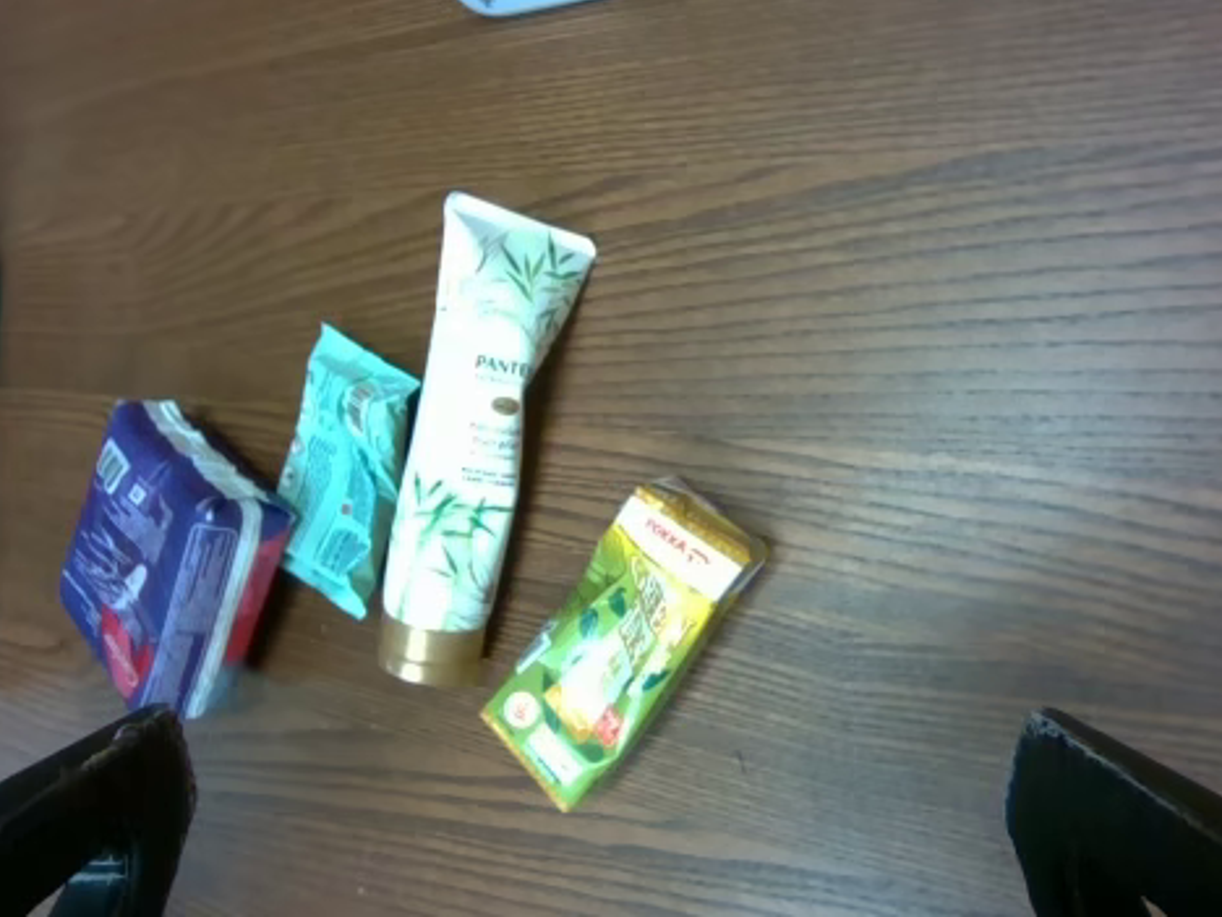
From end to end, how long is the packet at pixel column 607, row 659 in mm? -> 132
Could you estimate how far the packet at pixel column 607, row 659 is from the camera in mm? -> 339
Does a 80mm opening suffice to grasp the packet at pixel column 607, row 659 across its width? Write 1 for yes and 0 for no. -> 1
